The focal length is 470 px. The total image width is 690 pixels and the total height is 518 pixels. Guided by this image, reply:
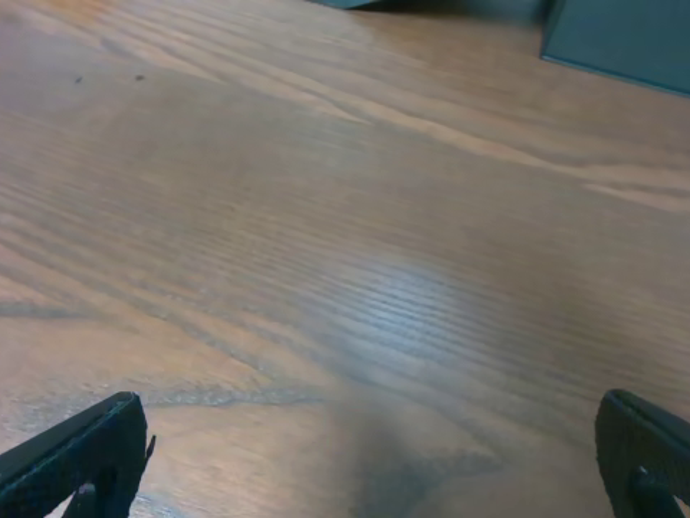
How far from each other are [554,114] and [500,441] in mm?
234

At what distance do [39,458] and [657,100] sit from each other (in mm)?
418

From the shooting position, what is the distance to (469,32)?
14.79 inches

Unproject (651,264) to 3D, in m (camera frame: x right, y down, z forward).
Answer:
(0.171, 0.003, 0.251)

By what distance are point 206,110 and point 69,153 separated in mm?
83

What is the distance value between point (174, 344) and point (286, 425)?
0.063 meters

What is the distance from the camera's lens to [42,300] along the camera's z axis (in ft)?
0.728

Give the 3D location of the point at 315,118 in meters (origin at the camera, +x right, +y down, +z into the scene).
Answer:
(-0.019, -0.091, 0.304)

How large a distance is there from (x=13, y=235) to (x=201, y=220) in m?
0.092

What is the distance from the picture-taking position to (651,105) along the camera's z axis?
0.336m

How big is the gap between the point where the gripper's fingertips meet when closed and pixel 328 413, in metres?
0.108

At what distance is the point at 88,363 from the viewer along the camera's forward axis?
0.206 meters

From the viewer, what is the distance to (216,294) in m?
0.228

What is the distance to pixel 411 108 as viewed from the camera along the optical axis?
1.034 ft

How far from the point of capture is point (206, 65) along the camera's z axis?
12.96 inches

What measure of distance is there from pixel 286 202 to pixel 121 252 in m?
0.088

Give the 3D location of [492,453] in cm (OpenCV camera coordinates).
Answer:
(6.1, 8.1, 19.1)

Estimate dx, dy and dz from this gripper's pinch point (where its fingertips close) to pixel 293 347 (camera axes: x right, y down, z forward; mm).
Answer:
(-27, 6, 119)

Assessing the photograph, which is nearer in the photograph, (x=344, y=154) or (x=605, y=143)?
(x=344, y=154)

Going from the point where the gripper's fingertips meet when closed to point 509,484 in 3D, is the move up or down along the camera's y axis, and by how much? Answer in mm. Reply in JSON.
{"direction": "down", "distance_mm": 56}

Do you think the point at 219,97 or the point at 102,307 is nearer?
the point at 102,307

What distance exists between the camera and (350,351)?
21.4 cm

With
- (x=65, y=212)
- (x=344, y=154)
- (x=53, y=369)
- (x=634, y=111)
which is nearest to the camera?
(x=53, y=369)

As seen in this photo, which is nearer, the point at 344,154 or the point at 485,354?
the point at 485,354

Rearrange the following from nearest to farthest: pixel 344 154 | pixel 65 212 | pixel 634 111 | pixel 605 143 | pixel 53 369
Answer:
pixel 53 369 < pixel 65 212 < pixel 344 154 < pixel 605 143 < pixel 634 111

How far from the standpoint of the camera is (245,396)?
7.91 inches

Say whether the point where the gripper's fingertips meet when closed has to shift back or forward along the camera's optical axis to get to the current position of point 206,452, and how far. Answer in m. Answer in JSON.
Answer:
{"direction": "forward", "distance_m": 0.093}
